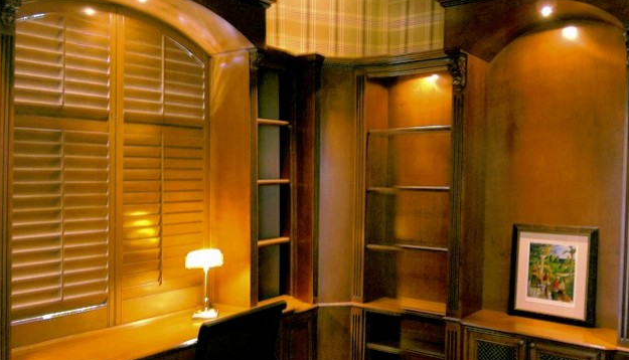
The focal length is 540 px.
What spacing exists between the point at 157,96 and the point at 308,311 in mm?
1828

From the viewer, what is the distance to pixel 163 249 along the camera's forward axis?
350cm

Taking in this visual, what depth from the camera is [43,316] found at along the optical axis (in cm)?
296

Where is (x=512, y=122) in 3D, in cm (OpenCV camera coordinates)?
(140, -41, 374)

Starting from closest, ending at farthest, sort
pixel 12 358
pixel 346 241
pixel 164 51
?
pixel 12 358, pixel 164 51, pixel 346 241

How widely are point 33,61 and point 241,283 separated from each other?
1823mm

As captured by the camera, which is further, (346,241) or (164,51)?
(346,241)

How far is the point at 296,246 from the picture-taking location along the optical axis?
13.5 ft

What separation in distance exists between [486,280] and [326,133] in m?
1.61

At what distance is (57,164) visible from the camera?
2.98 metres

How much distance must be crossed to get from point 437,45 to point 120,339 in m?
3.08

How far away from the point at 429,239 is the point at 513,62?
1.43m

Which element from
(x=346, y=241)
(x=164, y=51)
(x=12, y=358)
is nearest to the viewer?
(x=12, y=358)

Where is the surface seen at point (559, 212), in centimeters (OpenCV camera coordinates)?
(165, 22, 354)

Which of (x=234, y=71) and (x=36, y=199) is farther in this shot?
(x=234, y=71)

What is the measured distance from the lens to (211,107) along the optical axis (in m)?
3.77

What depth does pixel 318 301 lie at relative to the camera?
4.06 metres

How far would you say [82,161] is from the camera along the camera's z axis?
3081 mm

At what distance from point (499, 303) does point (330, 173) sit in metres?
1.56

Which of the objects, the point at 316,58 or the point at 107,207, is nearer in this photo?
the point at 107,207

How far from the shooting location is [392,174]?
4.29 meters

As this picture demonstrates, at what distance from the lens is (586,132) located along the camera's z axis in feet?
11.3

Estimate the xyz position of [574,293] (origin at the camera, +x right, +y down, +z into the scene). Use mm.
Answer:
(1694, 739, 3420)
